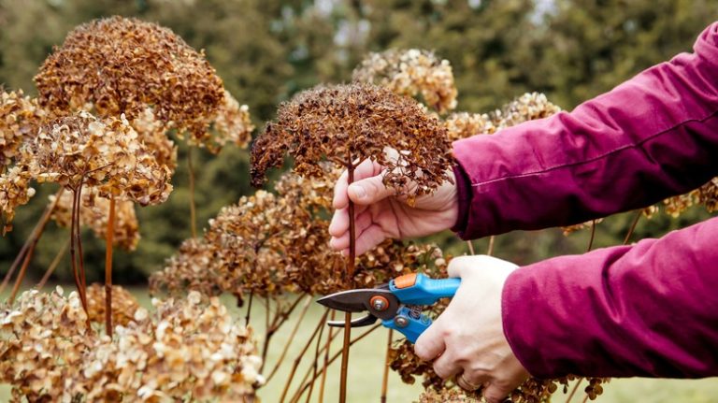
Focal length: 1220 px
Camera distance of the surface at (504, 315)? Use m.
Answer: 1.177 m.
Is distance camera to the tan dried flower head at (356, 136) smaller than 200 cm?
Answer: Yes.
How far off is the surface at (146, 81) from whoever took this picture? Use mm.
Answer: 1294 mm.
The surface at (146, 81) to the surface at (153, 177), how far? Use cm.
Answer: 14.3 cm.
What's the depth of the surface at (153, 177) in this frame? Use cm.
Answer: 119.9 cm.
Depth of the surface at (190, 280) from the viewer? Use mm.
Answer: 1593 mm.
